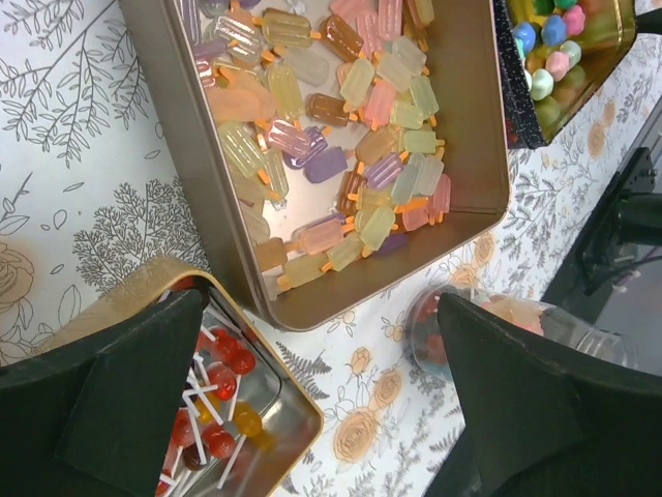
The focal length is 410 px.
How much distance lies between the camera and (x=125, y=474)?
0.095 metres

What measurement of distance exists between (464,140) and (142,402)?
24.9cm

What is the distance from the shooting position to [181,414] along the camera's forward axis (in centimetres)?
20.6

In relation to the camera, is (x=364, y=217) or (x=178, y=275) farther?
(x=364, y=217)

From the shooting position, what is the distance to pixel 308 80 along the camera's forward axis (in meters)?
0.228

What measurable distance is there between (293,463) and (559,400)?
16.2 cm

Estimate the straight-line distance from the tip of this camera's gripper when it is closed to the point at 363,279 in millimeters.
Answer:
82

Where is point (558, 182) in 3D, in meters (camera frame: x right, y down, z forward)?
(0.238, -0.070, 0.407)

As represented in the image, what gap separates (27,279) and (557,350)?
0.196 metres

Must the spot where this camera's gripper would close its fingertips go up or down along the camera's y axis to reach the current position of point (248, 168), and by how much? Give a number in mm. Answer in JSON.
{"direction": "up", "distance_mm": 59}

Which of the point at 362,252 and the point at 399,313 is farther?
the point at 399,313

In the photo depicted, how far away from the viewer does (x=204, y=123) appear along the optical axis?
15.2 cm

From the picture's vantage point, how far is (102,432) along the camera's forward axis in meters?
0.085

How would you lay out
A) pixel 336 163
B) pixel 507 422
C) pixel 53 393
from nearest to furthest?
1. pixel 53 393
2. pixel 507 422
3. pixel 336 163

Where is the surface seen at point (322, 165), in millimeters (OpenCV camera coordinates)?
(0, -52, 241)

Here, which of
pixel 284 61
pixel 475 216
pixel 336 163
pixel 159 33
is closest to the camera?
pixel 159 33

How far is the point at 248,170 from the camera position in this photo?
0.201 metres

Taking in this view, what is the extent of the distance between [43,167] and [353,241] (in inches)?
6.42

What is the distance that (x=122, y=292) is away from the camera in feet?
0.590

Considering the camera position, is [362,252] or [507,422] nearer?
[507,422]

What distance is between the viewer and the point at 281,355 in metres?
0.248

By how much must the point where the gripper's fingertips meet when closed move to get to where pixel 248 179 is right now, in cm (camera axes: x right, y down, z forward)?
(-3.6, -5.5, 5.6)

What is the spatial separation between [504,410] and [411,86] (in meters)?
0.227

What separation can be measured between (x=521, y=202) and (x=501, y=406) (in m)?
0.323

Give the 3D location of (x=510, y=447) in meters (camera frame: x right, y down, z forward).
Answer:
(0.044, 0.045, 0.093)

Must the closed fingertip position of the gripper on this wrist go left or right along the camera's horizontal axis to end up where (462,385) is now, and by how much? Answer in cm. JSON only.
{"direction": "right", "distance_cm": 4.4}

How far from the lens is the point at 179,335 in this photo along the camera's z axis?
129 millimetres
